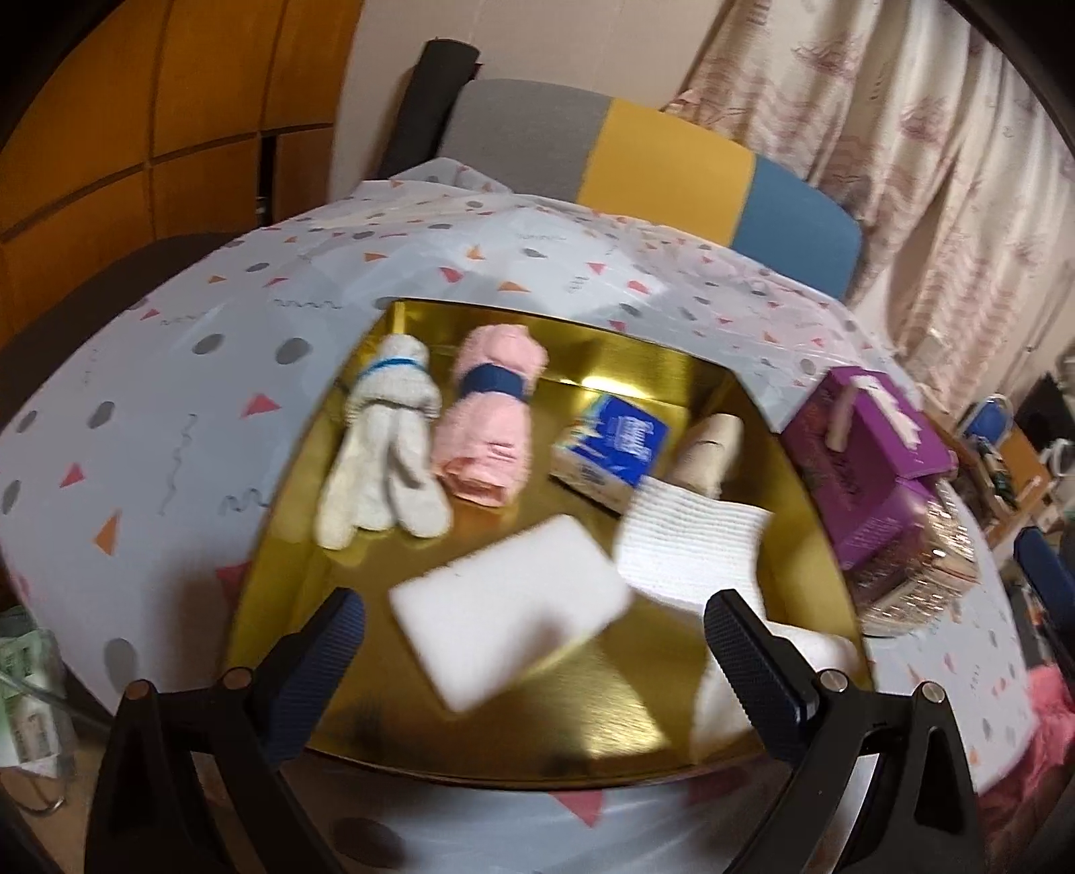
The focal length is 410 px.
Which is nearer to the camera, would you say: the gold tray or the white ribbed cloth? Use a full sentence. Of the gold tray and the white ribbed cloth, the camera is closer to the gold tray.
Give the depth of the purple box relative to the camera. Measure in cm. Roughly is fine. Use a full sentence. The purple box has a depth from the camera of 17 centimeters.
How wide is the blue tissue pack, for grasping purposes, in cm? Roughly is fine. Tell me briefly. In reality, the blue tissue pack is 5 centimeters wide.
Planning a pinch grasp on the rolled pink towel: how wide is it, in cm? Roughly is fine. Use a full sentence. Side to side, the width of the rolled pink towel is about 4 centimeters.
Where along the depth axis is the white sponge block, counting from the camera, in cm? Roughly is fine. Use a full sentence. From where the picture was taken, the white sponge block is about 16 centimeters away.
